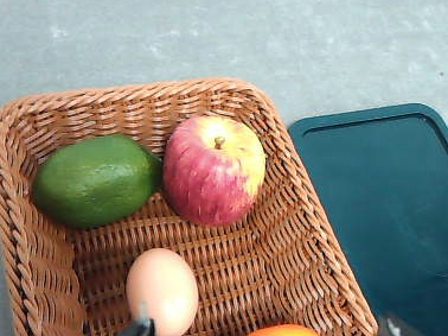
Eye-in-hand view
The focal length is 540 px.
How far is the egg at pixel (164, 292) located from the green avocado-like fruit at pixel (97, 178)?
3.3 inches.

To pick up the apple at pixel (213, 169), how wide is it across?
2.7 inches.

